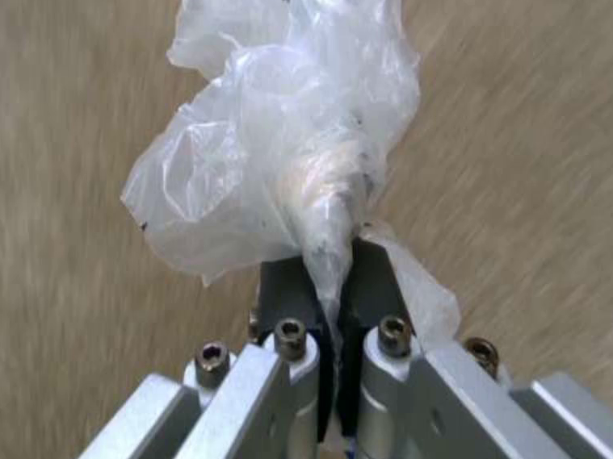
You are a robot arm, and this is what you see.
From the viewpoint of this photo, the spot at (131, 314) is 144 mm away.
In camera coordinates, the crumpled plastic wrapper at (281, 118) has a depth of 111 mm.
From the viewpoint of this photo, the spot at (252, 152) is 111 mm away.
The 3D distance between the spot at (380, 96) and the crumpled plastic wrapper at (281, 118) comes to 30 mm.
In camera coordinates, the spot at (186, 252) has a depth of 118 mm.
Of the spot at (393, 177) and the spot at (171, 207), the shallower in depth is the spot at (171, 207).
